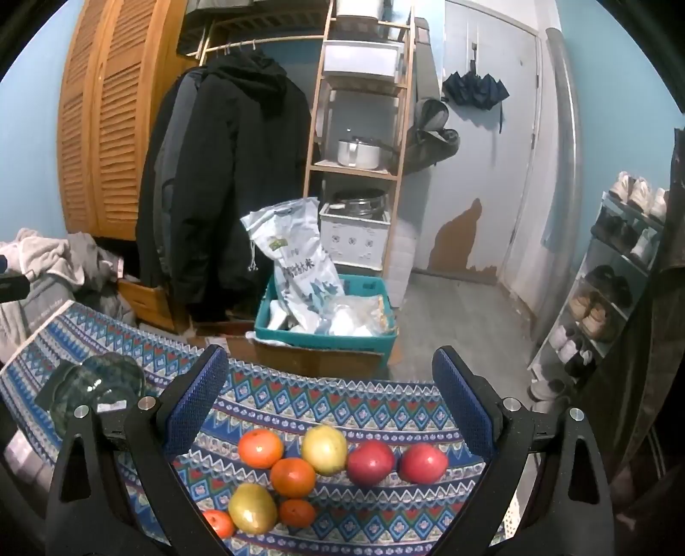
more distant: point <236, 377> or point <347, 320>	point <347, 320>
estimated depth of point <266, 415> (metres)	0.394
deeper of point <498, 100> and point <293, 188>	point <498, 100>
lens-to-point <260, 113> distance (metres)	0.662
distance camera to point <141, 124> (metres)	0.576
